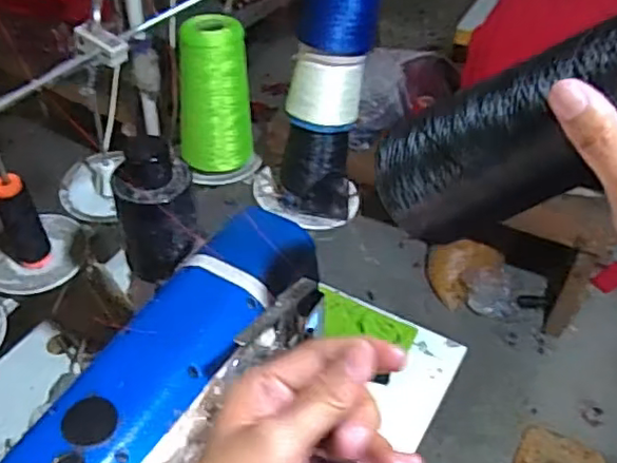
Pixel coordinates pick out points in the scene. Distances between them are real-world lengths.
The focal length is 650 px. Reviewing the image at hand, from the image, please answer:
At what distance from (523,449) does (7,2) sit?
80.18 inches

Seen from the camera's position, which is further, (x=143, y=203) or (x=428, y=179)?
(x=143, y=203)

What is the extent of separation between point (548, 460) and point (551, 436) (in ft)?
0.136

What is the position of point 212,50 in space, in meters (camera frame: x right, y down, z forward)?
(-0.106, -0.196, 0.701)

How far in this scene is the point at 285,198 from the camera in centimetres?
76.0

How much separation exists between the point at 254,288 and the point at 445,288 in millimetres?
1413

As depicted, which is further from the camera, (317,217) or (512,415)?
(512,415)

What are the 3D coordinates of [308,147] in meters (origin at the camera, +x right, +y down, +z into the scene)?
(-0.002, -0.093, 0.722)

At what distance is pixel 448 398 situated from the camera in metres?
1.613

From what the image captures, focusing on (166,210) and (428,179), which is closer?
(428,179)

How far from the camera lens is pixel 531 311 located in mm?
1890

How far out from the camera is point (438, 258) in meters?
1.948

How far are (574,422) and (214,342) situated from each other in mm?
1388

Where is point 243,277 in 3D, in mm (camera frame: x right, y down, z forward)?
(-60, 42, 577)

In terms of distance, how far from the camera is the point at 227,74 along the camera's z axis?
721mm

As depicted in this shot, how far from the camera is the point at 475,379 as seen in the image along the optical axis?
166.7 cm

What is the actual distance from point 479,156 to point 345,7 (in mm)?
351

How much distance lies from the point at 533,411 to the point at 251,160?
1186 mm

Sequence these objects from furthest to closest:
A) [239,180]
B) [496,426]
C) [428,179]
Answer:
[496,426], [239,180], [428,179]

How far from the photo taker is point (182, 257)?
1.942 ft

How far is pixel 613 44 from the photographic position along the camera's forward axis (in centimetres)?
29.3

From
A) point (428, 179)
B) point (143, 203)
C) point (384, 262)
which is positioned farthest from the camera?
point (384, 262)

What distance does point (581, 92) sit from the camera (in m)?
0.291
